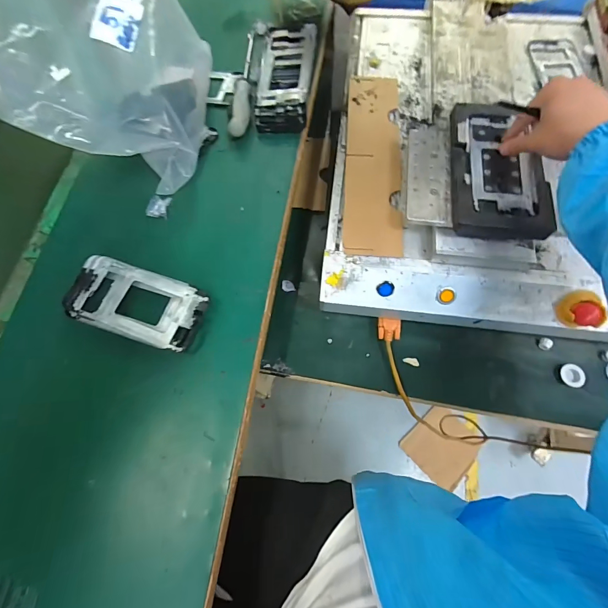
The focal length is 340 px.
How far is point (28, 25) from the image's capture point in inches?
13.18

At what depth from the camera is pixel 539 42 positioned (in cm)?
57.8

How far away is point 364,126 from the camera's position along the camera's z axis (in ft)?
1.744

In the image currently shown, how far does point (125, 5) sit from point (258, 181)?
22.9 centimetres

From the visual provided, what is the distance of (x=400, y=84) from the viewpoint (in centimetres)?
56.6

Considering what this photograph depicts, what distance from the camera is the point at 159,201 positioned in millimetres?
455

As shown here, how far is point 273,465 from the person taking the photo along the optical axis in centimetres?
103.7

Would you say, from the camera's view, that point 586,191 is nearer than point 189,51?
Yes

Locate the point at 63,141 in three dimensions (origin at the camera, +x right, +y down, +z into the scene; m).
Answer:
(-0.245, -0.165, 0.346)

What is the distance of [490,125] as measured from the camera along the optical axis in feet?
1.472

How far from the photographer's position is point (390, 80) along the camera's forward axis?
0.566 meters

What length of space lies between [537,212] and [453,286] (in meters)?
0.124

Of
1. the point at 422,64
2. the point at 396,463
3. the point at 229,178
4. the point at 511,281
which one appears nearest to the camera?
the point at 511,281

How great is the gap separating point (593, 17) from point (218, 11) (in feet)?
2.134

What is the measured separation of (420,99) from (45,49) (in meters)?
0.501

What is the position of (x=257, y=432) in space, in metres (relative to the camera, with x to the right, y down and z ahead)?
(-0.144, 0.398, 1.055)

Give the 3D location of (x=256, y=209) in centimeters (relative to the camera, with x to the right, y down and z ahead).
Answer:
(-6.4, -12.8, 45.8)

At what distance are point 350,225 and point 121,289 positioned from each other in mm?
303

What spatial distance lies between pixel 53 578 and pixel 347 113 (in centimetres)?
67.8

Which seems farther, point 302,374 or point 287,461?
point 287,461

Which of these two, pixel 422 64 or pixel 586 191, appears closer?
pixel 586 191

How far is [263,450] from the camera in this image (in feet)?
3.426

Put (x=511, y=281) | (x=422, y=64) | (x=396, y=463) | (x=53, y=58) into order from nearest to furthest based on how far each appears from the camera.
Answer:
1. (x=53, y=58)
2. (x=511, y=281)
3. (x=422, y=64)
4. (x=396, y=463)
